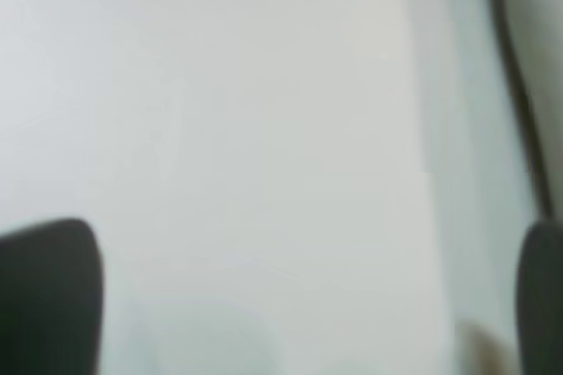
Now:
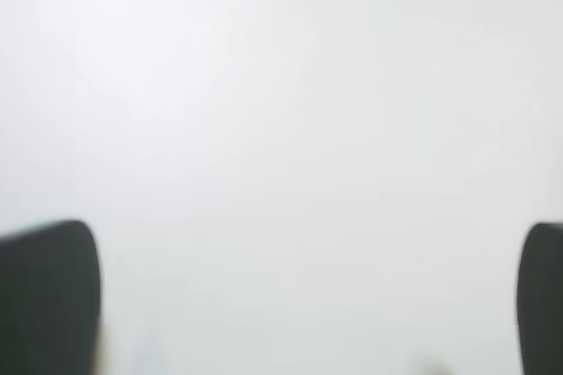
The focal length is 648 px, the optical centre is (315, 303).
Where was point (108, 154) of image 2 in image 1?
out of view
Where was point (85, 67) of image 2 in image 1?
out of view
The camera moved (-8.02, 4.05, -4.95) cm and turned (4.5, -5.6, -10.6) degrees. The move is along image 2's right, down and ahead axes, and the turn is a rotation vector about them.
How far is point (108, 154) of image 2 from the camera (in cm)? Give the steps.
In image 1: out of view, so can't triangulate
Depth ≈ 12.9 cm
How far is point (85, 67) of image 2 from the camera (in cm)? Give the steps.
In image 1: out of view, so can't triangulate
Depth ≈ 12.9 cm
